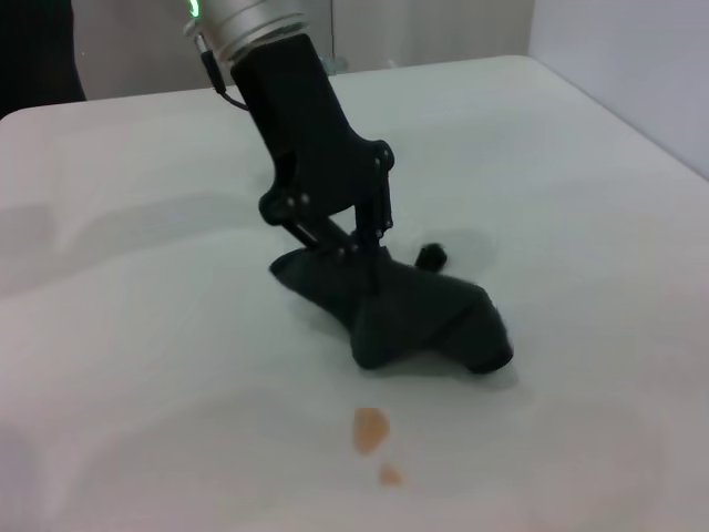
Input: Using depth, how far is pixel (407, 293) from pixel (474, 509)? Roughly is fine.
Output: ~5 in
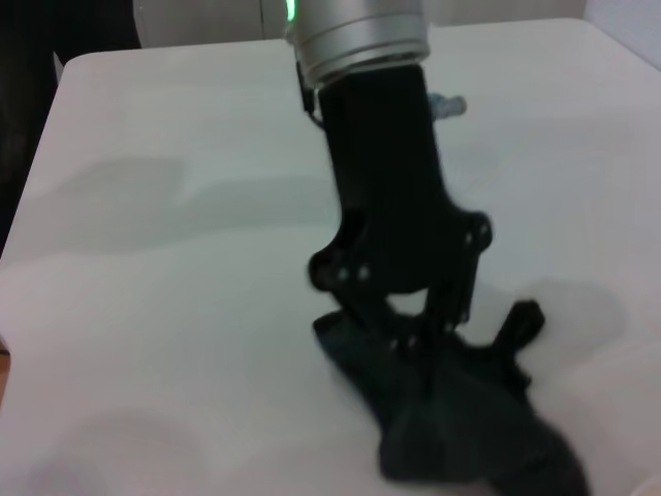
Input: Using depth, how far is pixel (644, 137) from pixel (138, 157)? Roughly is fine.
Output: ~16 in
